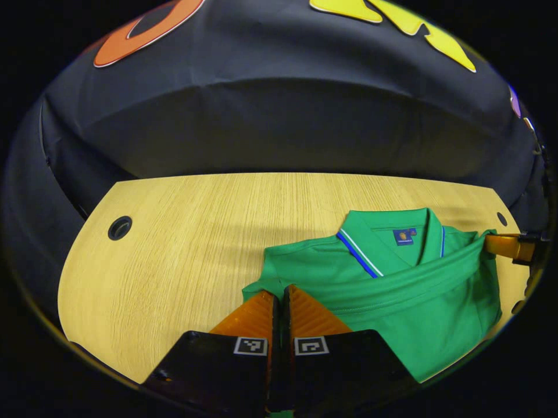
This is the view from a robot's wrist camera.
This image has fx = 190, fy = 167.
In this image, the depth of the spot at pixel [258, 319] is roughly 9 centimetres.
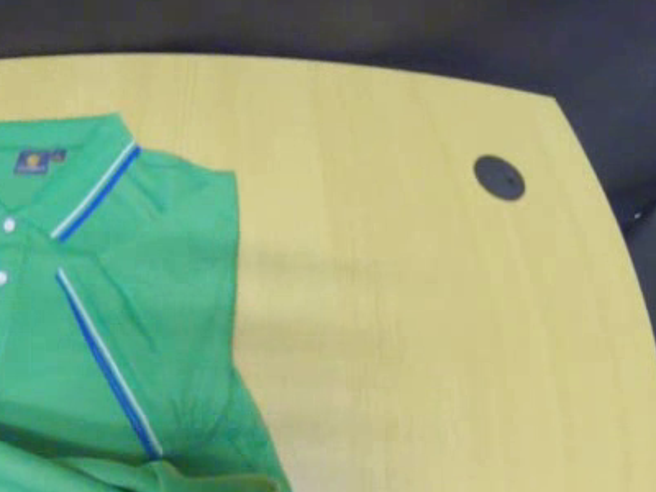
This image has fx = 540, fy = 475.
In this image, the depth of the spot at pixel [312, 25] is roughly 49 centimetres.
